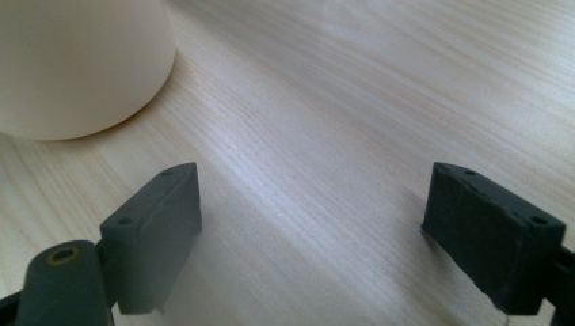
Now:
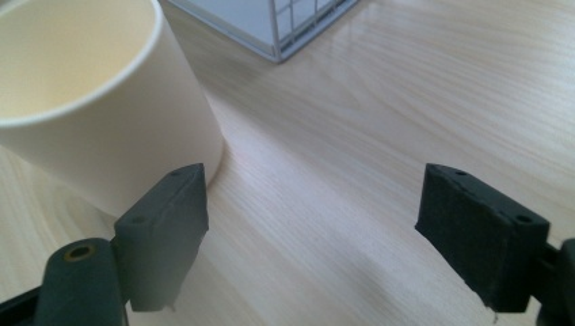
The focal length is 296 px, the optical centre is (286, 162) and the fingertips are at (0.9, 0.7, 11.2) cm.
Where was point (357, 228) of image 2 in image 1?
[347, 167]
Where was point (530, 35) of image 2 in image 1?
out of view
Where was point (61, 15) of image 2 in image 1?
out of view
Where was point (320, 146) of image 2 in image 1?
[306, 66]
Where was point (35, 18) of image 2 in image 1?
out of view
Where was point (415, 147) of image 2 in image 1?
[429, 74]
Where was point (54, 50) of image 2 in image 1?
out of view
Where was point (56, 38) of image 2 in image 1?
out of view
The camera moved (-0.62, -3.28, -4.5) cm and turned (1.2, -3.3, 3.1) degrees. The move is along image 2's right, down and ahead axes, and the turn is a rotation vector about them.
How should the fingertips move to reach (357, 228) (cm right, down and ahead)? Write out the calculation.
Same point in image 1: (347, 167)
Lens distortion: small
Without the rotation = (347, 167) rotated by (-1.2, 3.3, -3.1) degrees = (365, 169)
Disparity in y = 169 − 228 = -59 px
Pixels from centre = 169 − 162 = 7 px
Depth = (focal length × move down − pixels from centre × move ahead) / disparity = (296 × (-3.28) − 7 × (-4.5)) / (-59) = (-970.88 − (-31.5)) / (-59) = -939.38 / (-59) = 15.9 cm
Right of the camera = (x − centre x) × depth / focal length = (357 − 286) × 15.9 / 296 = 3.8 cm
Down from the camera = (y − centre y) × depth / focal length = (228 − 162) × 15.9 / 296 = 3.5 cm
Offset = (right, down, depth) − fingertips = (3.8, 3.5, 15.9) − (0.9, 0.7, 11.2) = (2.9, 2.8, 4.7) cm
Between the fingers? no
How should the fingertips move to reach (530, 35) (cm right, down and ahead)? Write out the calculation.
Same point in image 1: out of view, so can't triangulate
Estimated depth ≈ 21.8 cm
Right of the camera ≈ 18.2 cm
Down from the camera ≈ -9.4 cm
Offset = (right, down, depth) − fingertips = (18.2, -9.4, 21.8) − (0.9, 0.7, 11.2) = (17.3, -10.1, 10.6) cm
Between the fingers? no
